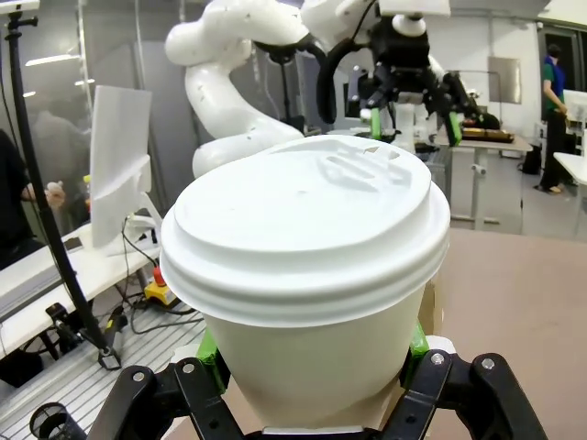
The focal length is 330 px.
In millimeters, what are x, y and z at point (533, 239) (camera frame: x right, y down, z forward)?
(545, 29, 623)

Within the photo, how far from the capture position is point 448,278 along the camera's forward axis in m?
0.550

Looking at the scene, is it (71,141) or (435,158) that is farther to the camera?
(71,141)

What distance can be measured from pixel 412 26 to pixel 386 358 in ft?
1.187

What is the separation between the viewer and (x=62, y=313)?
2.107ft

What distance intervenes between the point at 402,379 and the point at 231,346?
0.064 m

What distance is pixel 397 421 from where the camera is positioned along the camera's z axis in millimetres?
74

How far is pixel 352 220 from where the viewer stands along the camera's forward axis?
7.2 cm

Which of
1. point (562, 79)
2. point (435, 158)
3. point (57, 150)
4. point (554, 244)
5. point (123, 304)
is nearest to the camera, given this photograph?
point (554, 244)

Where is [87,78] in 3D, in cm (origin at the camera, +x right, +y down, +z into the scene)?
(-190.8, -137.5, 246.2)

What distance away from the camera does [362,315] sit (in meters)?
0.066

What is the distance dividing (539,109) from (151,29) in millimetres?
5945

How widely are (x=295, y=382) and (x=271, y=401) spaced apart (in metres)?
0.018

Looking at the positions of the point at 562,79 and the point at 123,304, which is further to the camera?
the point at 562,79

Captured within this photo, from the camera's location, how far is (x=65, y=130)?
237.4 centimetres

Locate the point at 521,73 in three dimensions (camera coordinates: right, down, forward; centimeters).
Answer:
(388.4, -261.3, 432.1)

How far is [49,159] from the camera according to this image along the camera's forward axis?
7.477 feet

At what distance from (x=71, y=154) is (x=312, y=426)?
316.1 cm

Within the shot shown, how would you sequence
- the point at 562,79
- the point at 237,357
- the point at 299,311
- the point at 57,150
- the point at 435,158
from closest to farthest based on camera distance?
the point at 299,311 < the point at 237,357 < the point at 435,158 < the point at 57,150 < the point at 562,79

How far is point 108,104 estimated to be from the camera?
64.2cm

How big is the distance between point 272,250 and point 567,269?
27.12 inches

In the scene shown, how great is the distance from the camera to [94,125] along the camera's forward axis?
1.895ft

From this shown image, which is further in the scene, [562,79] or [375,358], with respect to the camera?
[562,79]
